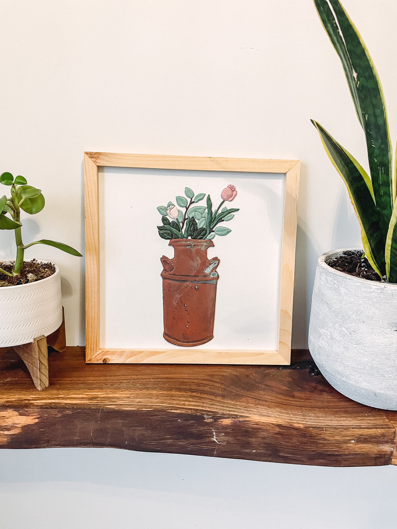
In the depth comparison of the snake plant leaf near [358, 198] and the light wood frame near [187, 165], the closer one is the snake plant leaf.
Relative to the camera, the wooden framed sign near [189, 258] sits at a depth of 0.74 m.
Relative to the camera, pixel [27, 315] sits at a depth of 0.66 m.
Looking through the camera, pixel [384, 171] is about 0.61 m away.
The estimated depth of pixel [212, 301] from the camera is 0.75 m.
The distance separating the wooden framed sign near [189, 258] and the light wood frame near [187, 165] is roughly 0.15 m.
The straight-line distance between the snake plant leaf near [358, 198] and pixel [27, 315] is 0.48 m.
